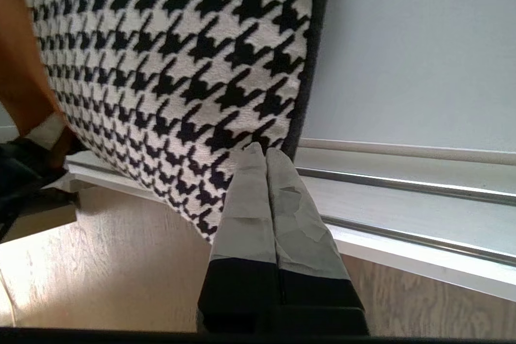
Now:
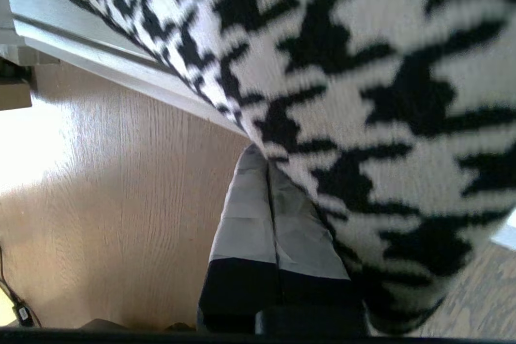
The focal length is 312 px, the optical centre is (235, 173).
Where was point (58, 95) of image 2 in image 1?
[96, 209]
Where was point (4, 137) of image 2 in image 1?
[53, 248]
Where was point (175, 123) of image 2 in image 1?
[180, 216]
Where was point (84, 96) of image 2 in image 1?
[115, 206]
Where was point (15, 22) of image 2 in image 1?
[69, 166]
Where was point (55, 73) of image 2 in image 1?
[94, 193]
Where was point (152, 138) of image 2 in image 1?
[167, 231]
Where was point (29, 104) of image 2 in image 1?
[74, 219]
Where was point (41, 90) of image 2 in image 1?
[83, 207]
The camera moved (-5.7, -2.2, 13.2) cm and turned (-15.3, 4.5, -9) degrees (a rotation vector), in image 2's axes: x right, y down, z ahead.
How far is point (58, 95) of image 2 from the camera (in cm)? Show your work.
Same point in image 1: (96, 209)
Lens distortion: small
Without the rotation = (96, 209) rotated by (15.3, -4.5, 9) degrees = (66, 100)
Shift in x = 66 − 58 = 8 px, too small to triangulate
Estimated depth ≈ 50.9 cm
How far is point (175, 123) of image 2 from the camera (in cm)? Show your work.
Same point in image 1: (180, 216)
Lens distortion: small
Without the rotation = (180, 216) rotated by (15.3, -4.5, 9) degrees = (155, 121)
Shift in x = 155 − 175 = -20 px
Pixels from centre = 155 − 235 = -80 px
Depth = (focal length × move right − pixels from centre × move ahead) / shift = (312 × (-5.7) − (-80) × 13.2) / (-20) = (-1778.4 − (-1056)) / (-20) = -722.4 / (-20) = 36.1 cm
